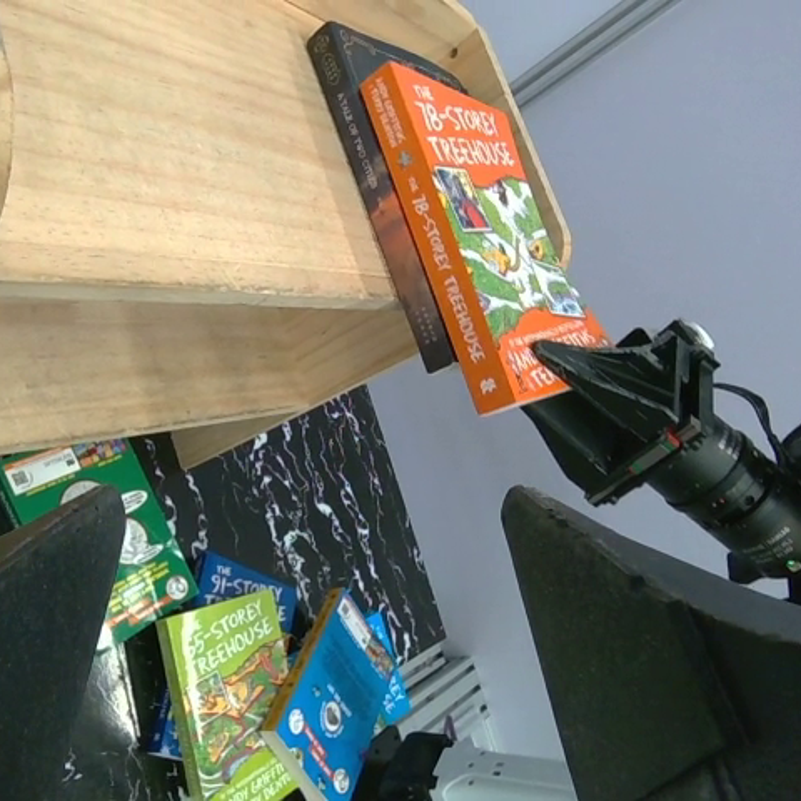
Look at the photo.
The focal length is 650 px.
- sideways move needed to align with the dark book at [346, 57]? I need it in centimetres.
- 1.0 centimetres to the right
- Would the dark book at [346, 57] remain out ahead of the end effector after it moves 20 centimetres forward? Answer yes or no.
- yes
